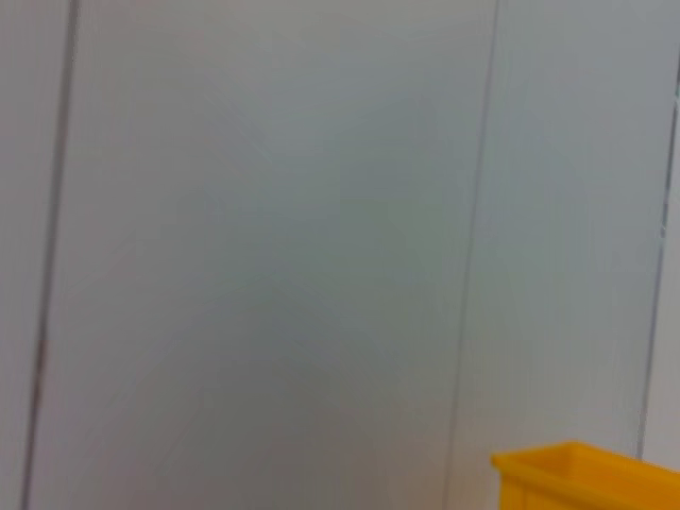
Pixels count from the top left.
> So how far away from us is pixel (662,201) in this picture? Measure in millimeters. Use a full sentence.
The depth of pixel (662,201) is 887 mm.
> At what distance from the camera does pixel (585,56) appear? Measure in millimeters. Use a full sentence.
The distance between the camera and pixel (585,56) comes out to 741 mm.
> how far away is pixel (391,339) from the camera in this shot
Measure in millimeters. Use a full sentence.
Pixel (391,339) appears at a camera distance of 577 mm.
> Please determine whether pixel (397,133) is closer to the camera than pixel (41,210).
no
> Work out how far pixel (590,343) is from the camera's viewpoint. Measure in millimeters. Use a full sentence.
By my estimate, pixel (590,343) is 795 mm from the camera.
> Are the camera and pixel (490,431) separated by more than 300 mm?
yes
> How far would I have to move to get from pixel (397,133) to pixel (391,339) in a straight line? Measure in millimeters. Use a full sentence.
Measured point to point, pixel (397,133) and pixel (391,339) are 182 mm apart.
